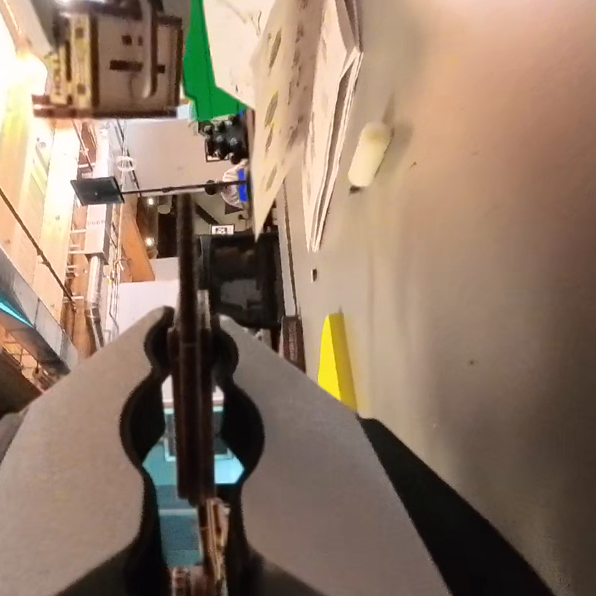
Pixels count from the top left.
**Which is at less depth: the instruction booklet at (302,17) or the point at (517,61)?**
point at (517,61)

**Need depth of the point at (474,10) from the camera. Answer in centimetres. Just the number.**
14.1

**Judging from the image, how far is the instruction booklet at (302,17) from the point at (326,200), in centimetres? Just the number.**
9.8

**What's the depth of the point at (345,138) in this frame, in centimetres? Just the number.**
29.5

**Measure how far the point at (345,138) and the point at (393,165) are from each other. Answer in centimetres. Just the number.**
9.2

**Next, the distance between the point at (517,61) and the point at (261,330). Answer in centimetres. Just the number.**
217.5

